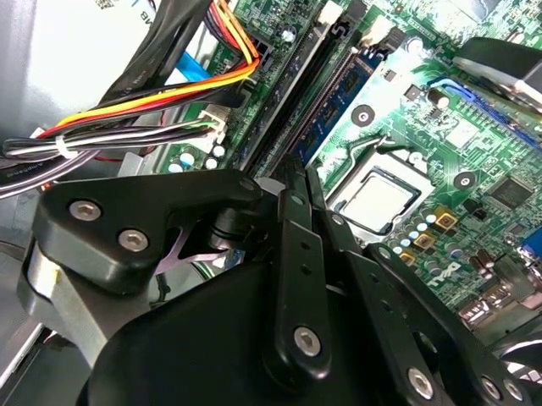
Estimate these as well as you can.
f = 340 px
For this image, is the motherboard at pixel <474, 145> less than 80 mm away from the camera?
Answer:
No.
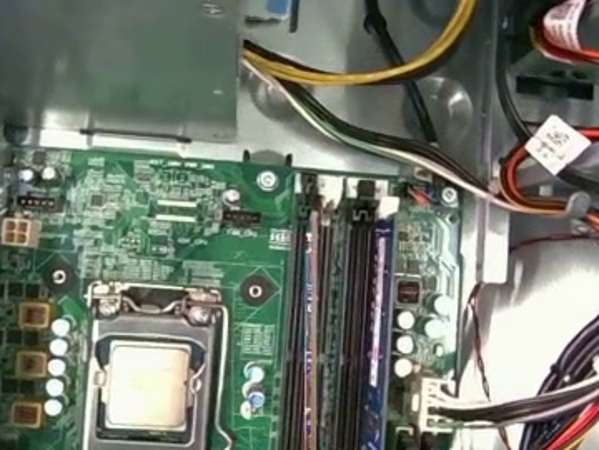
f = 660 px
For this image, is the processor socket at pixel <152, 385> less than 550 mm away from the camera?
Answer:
Yes.
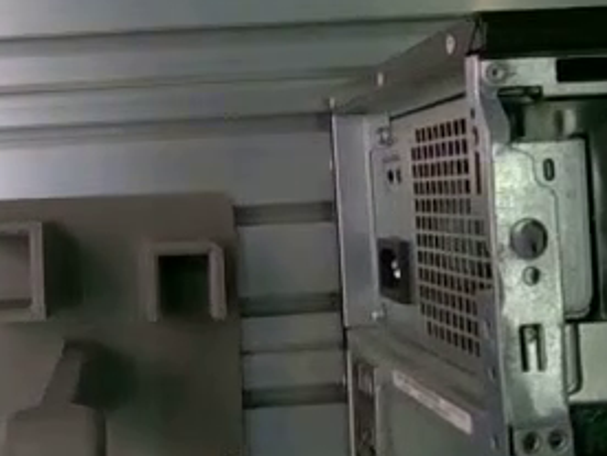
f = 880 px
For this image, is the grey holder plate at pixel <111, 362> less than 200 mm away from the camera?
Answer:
No.
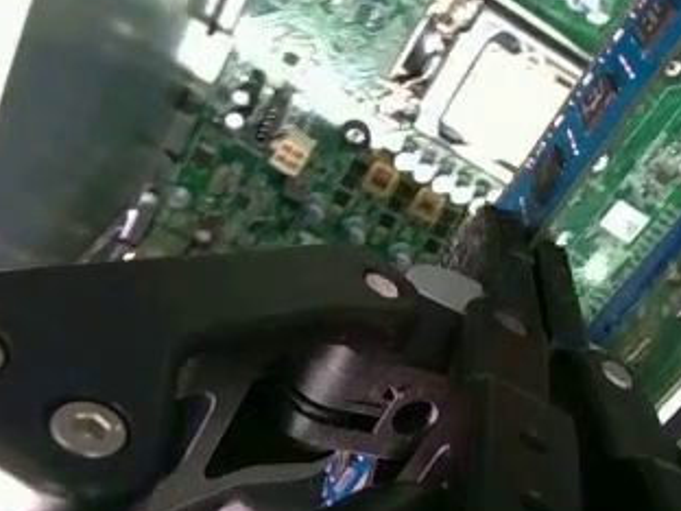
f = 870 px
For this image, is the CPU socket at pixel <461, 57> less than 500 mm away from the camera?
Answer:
Yes.
